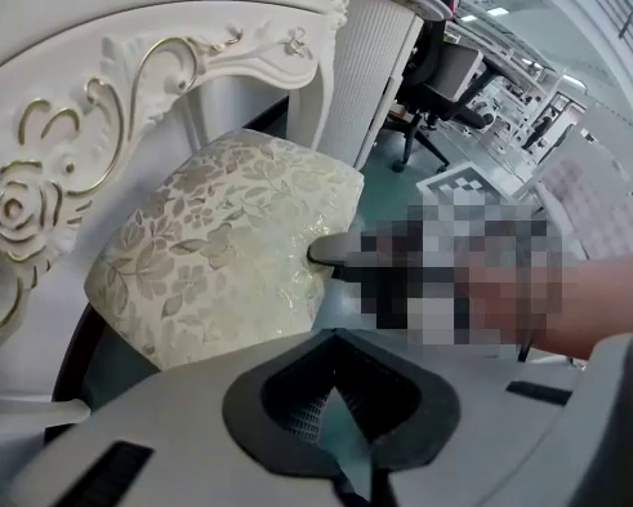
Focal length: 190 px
What's the distance to the seat at (231, 247) from the camera position in cm? No need to be exact. 19
depth from camera for the surface at (246, 125)
Give it in cm. No need to be exact. 77
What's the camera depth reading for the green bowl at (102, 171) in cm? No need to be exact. Can't see any green bowl
